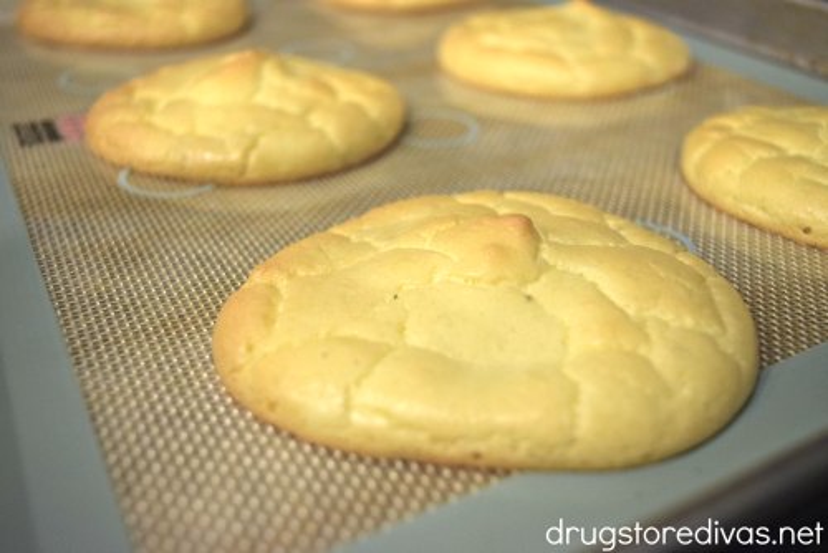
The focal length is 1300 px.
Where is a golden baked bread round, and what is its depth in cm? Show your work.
Pixel: (487, 335)
Opposite edges: (214, 330), (755, 345)
Size in pixels = sqrt((755 - 214)^2 + (345 - 330)^2) = 541 px
Real size: about 10.0 cm
Depth = focal length * real size / size in pixels = 1300 * 10.0 / 541 = 24.0 cm
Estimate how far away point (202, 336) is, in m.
0.258
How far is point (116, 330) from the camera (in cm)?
26.0
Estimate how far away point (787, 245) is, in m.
0.296
